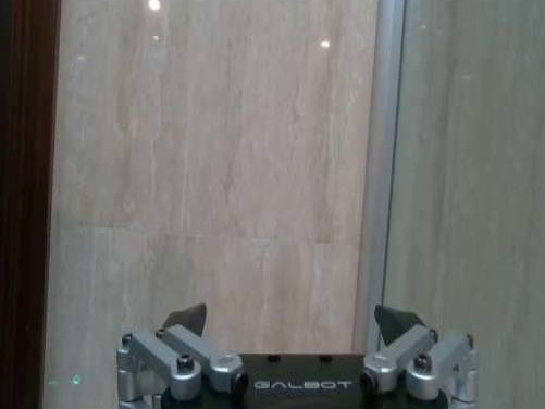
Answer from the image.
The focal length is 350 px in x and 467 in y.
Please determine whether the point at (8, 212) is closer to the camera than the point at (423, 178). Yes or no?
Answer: Yes.
